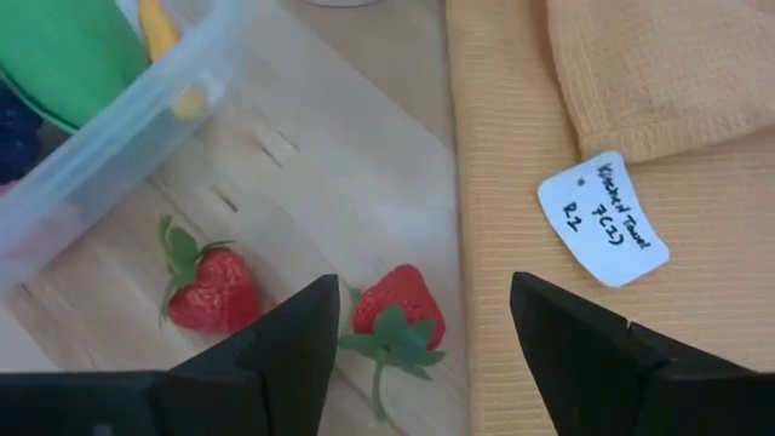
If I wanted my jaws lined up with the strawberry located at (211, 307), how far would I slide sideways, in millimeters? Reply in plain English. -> The side-to-side move that centers the gripper on the strawberry located at (211, 307) is 72 millimeters to the left.
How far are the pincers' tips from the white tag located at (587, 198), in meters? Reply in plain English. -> The separation between the fingertips and the white tag located at (587, 198) measures 0.086 meters.
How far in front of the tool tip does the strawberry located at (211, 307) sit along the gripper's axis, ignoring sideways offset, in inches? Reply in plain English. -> The approach-axis offset between the TCP and the strawberry located at (211, 307) is 0.8 inches.
